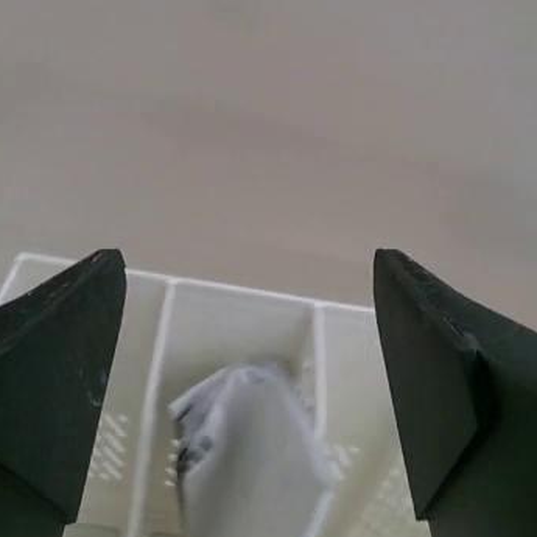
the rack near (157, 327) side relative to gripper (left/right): Left.
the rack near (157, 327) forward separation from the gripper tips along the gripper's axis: 68 millimeters.
